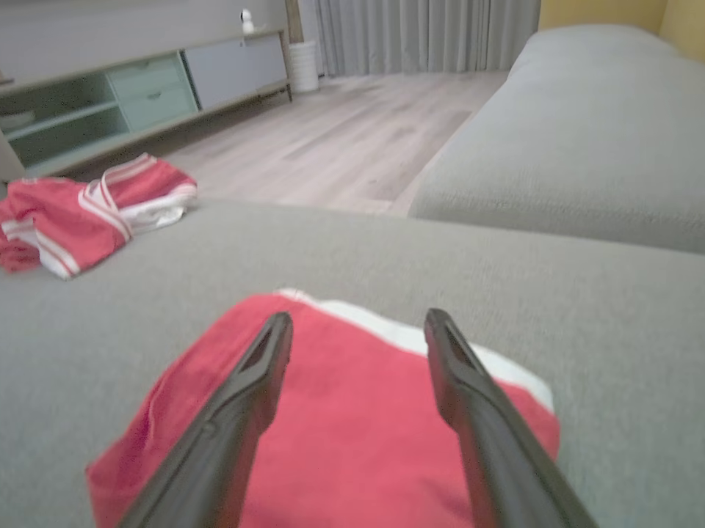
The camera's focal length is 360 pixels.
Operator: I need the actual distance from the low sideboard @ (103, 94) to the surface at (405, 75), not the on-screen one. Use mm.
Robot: Somewhere around 2531 mm.
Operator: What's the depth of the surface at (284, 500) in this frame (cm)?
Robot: It's about 11.1 cm away.
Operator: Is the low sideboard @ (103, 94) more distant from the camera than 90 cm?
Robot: yes
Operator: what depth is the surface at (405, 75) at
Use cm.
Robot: The camera is 344.9 cm from the surface at (405, 75).
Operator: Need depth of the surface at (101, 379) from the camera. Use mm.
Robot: Approximately 229 mm.
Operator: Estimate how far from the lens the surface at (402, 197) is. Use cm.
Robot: 129.6 cm from the camera.
